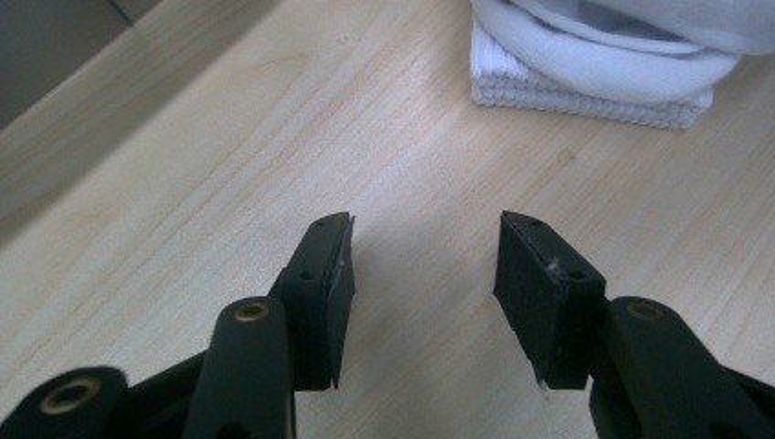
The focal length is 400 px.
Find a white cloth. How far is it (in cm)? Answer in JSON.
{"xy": [609, 72], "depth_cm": 10.6}
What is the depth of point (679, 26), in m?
0.098
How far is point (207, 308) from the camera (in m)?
0.116
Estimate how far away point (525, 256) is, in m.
0.079
